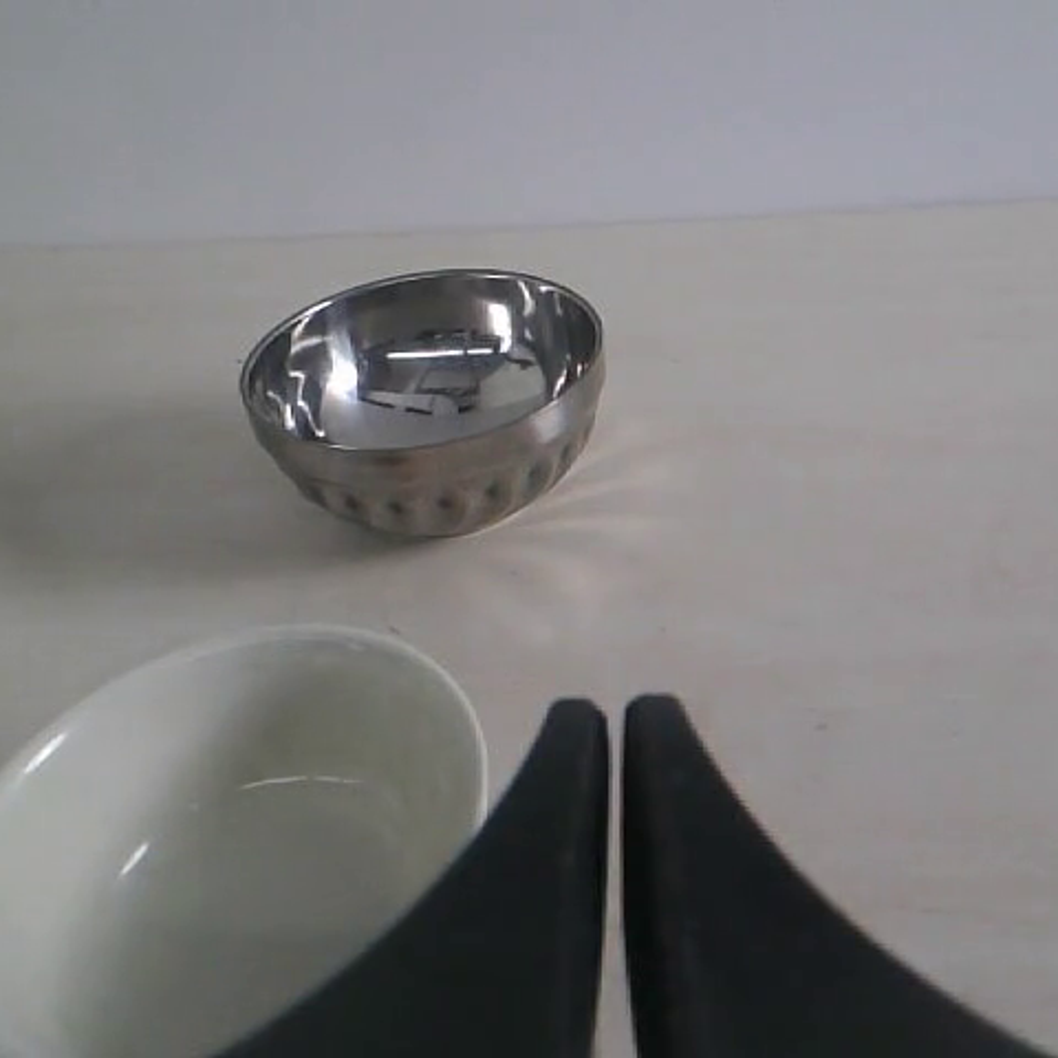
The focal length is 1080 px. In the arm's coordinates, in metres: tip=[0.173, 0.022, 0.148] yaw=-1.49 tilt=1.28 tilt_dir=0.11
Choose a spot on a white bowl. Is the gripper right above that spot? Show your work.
White bowl: pixel (210, 838)
Where the gripper would land: below the picture
Gap right in the picture ≈ -0.128 m
Gap up in the picture ≈ 0.110 m
Picture right, in the arm's axes = (cos(yaw), sin(yaw)) = (cos(-1.49), sin(-1.49)) = (0.081, -0.997)
Picture up, in the arm's axes = (-sin(yaw), cos(yaw)) = (0.997, 0.081)
Move = gap right × picture right + gap up × picture up = -0.128 × (0.081, -0.997) + 0.110 × (0.997, 0.081) = (0.099, 0.137) m
New position = tip + move = (0.173, 0.022) + (0.099, 0.137) = (0.272, 0.159) m
Distance to move = √(0.099² + 0.137²) = 0.169 m
Lined up (within 0.02 m)? 0.169 ≥ 0.02, so no
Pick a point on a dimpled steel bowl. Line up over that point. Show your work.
Dimpled steel bowl: pixel (424, 397)
Where the gripper would land: below the picture
Gap right in the picture ≈ -0.089 m
Gap up in the picture ≈ 0.296 m
Picture right, in the arm's axes = (cos(yaw), sin(yaw)) = (cos(-1.49), sin(-1.49)) = (0.081, -0.997)
Picture up, in the arm's axes = (-sin(yaw), cos(yaw)) = (0.997, 0.081)
Move = gap right × picture right + gap up × picture up = -0.089 × (0.081, -0.997) + 0.296 × (0.997, 0.081) = (0.288, 0.113) m
New position = tip + move = (0.173, 0.022) + (0.288, 0.113) = (0.461, 0.135) m
Distance to move = √(0.288² + 0.113²) = 0.309 m
Lined up before the move (within 0.02 m)? 0.309 ≥ 0.02, so no
